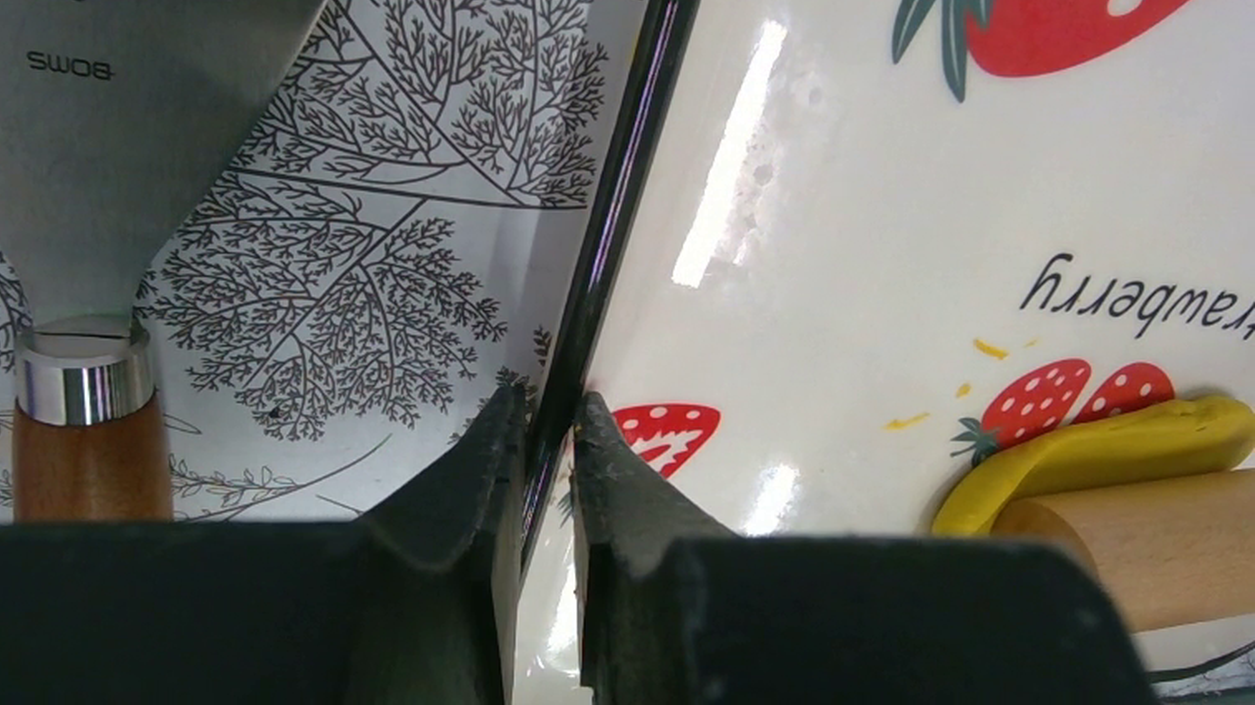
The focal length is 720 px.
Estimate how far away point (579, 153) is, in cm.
13.5
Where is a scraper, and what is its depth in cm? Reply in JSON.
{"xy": [75, 37], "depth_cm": 10.1}
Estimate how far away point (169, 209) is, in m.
0.116
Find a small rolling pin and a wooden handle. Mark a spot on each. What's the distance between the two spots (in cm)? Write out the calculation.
Small rolling pin: pixel (1159, 534), depth ≈ 19.3 cm
Wooden handle: pixel (90, 468), depth ≈ 11.9 cm
Difference in the image plane ≈ 24.7 cm
Depth difference = 19.3 - 11.9 = 7.4 cm
Total distance = √(difference in the image plane² + depth difference²) = √(24.7² + 7.4²) = 25.8 cm
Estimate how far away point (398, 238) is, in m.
0.135
